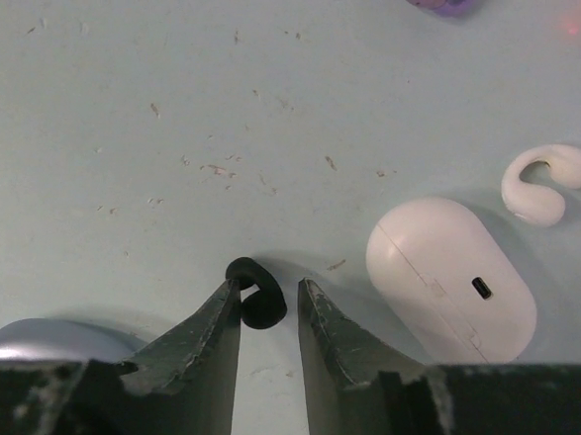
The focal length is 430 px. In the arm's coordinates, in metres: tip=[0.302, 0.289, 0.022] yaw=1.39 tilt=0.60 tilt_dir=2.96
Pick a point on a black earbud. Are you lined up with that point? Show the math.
Black earbud: at (264, 305)
Spot straight below the gripper: (268, 282)
Gap right in the picture ≈ -0.002 m
Gap up in the picture ≈ -0.008 m
Picture right, in the arm's axes = (cos(yaw), sin(yaw)) = (cos(1.39), sin(1.39)) = (0.180, 0.984)
Picture up, in the arm's axes = (-sin(yaw), cos(yaw)) = (-0.984, 0.180)
Move = gap right × picture right + gap up × picture up = -0.002 × (0.180, 0.984) + (-0.008) × (-0.984, 0.180) = (0.008, -0.003) m
New position = tip + move = (0.302, 0.289) + (0.008, -0.003) = (0.310, 0.286) m
Length of the move = √(0.008² + (-0.003)²) = 0.009 m
Lined up (within 0.02 m)? 0.009 < 0.02, so yes
